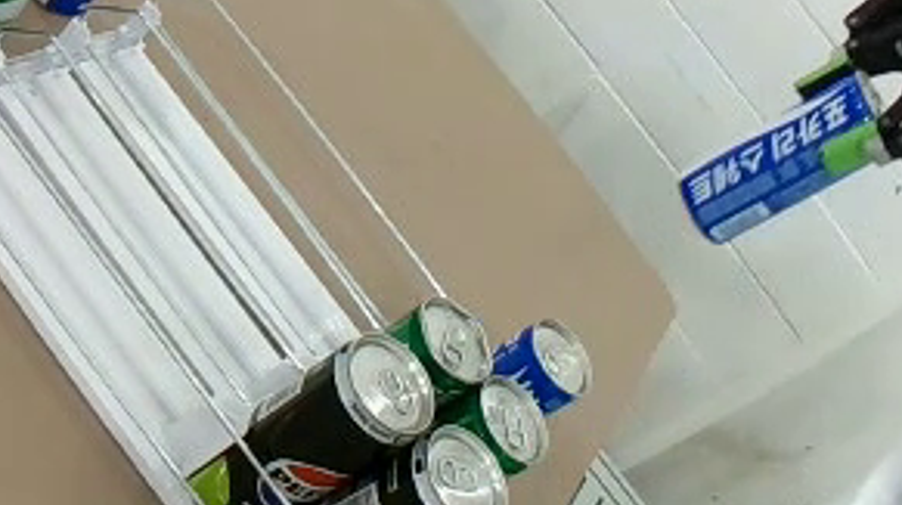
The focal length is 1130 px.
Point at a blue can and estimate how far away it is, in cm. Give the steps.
Location: (776, 156)
Edge pixels: (766, 130), (802, 199)
Span in pixels = sqrt((802 - 766)**2 + (199 - 130)**2) = 78 px
Actual span ~ 4.5 cm
Depth = focal length * actual span / span in pixels = 1130 * 4.5 / 78 = 65.2 cm
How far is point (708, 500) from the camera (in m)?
2.231
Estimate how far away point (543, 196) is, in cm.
106.6
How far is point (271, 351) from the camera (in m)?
0.688
